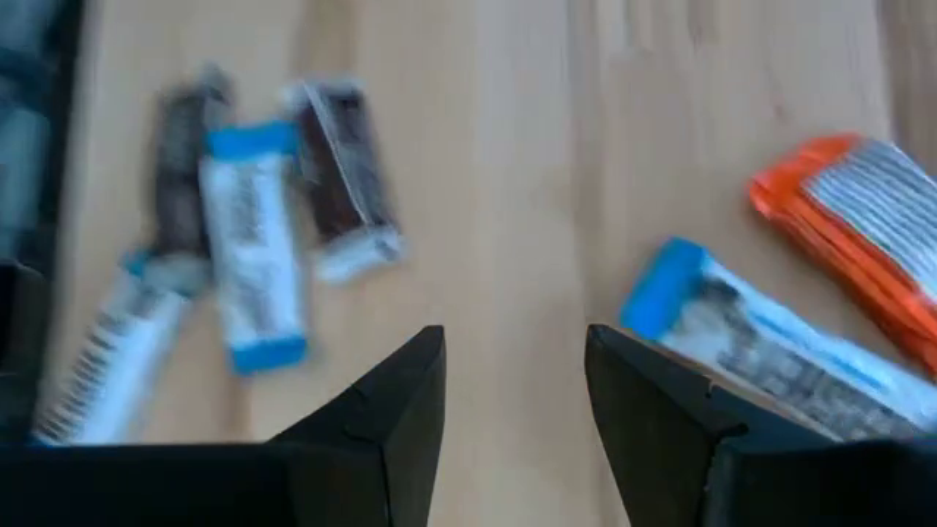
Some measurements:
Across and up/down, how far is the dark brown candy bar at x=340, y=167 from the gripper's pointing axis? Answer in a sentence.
The in-plane displacement from the gripper axis to the dark brown candy bar at x=340, y=167 amounts to 61mm left and 28mm up.
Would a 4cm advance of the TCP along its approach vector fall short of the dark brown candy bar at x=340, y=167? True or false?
True.
